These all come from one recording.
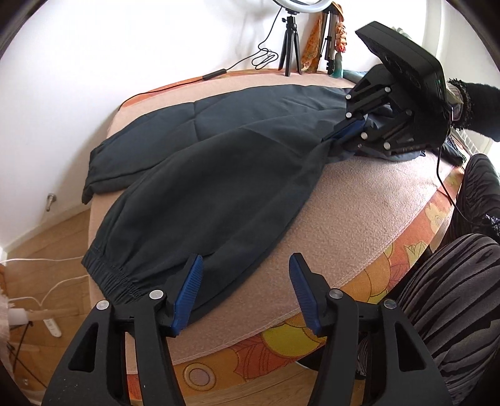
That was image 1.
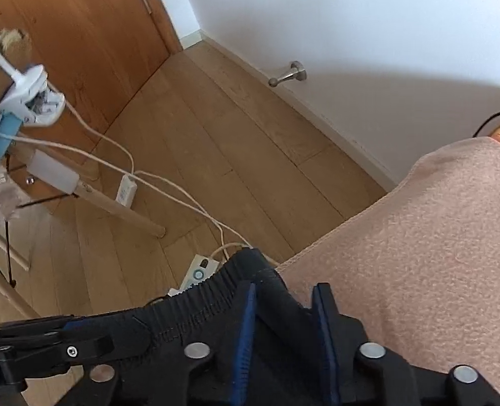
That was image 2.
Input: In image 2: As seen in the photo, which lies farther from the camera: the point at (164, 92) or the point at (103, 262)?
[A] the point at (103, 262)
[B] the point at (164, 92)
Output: [B]
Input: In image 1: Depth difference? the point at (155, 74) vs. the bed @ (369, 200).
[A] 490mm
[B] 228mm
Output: [B]
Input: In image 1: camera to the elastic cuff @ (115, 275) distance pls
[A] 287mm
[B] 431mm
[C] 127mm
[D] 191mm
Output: [C]
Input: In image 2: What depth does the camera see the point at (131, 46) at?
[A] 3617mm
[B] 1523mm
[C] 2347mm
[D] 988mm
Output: [D]
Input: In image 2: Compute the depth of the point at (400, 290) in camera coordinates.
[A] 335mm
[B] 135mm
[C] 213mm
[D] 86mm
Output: [B]
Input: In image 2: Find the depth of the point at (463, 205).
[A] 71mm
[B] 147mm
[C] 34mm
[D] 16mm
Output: [B]
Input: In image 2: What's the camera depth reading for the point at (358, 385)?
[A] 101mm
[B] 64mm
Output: [B]
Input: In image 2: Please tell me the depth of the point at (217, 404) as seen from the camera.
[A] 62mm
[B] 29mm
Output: [A]
